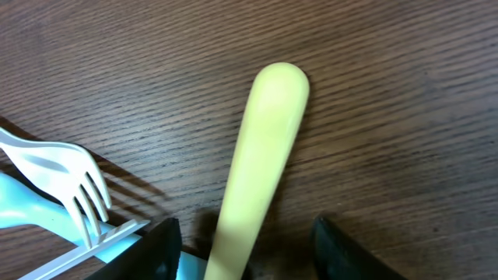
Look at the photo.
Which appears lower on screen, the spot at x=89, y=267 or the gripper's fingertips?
the spot at x=89, y=267
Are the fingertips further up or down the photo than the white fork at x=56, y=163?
down
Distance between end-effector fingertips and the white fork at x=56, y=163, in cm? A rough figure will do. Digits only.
9
